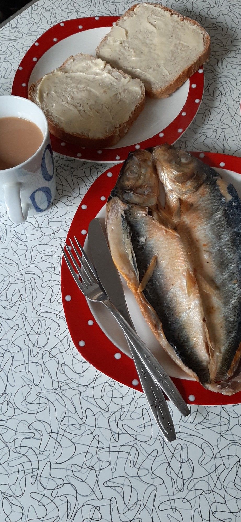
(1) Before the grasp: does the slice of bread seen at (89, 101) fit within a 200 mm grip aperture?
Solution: yes
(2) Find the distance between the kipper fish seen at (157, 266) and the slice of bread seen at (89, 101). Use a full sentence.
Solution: The Euclidean distance from the kipper fish seen at (157, 266) to the slice of bread seen at (89, 101) measures 231 mm.
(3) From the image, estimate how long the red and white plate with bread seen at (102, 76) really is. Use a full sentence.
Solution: The physical length of the red and white plate with bread seen at (102, 76) comes to roughly 232 mm.
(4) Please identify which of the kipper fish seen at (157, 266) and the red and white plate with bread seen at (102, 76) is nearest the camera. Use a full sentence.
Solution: Comparing the kipper fish seen at (157, 266) with the red and white plate with bread seen at (102, 76), the nearer to the camera is the kipper fish.
